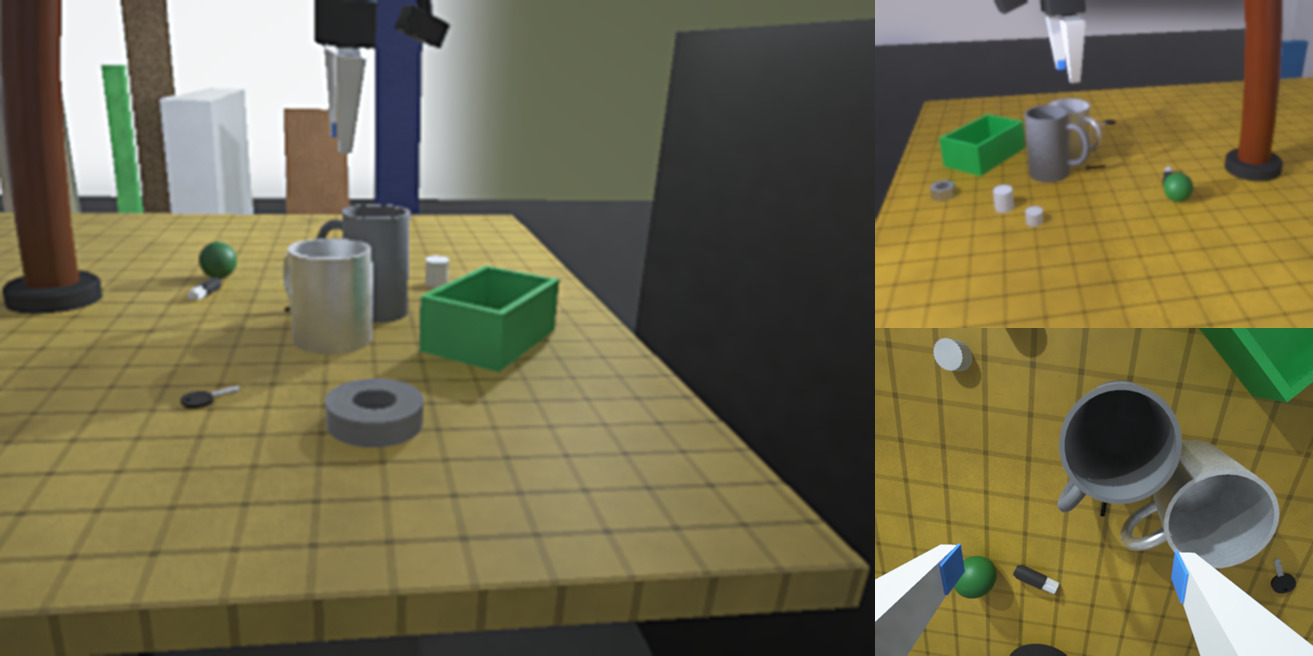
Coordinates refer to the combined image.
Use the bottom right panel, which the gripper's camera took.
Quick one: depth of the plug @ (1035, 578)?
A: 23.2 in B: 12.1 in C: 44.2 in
B: 12.1 in
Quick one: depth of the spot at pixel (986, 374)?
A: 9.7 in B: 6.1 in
A: 9.7 in
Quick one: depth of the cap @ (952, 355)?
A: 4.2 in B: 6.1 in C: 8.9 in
C: 8.9 in
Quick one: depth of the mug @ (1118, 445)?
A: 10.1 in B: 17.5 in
A: 10.1 in
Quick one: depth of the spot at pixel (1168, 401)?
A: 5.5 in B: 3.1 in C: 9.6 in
C: 9.6 in
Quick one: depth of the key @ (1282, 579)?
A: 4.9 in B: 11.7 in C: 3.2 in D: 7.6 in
B: 11.7 in
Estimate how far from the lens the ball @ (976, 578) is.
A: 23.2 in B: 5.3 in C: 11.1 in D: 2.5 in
C: 11.1 in
